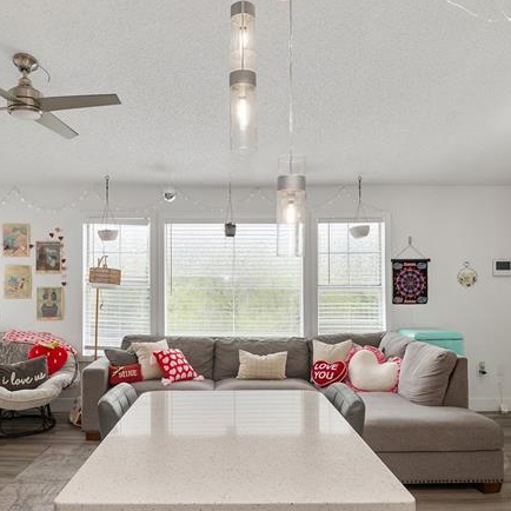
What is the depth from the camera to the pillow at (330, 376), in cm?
398.0
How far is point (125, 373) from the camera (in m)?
4.045
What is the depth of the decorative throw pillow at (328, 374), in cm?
398.0
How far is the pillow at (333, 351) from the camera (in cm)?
423.0
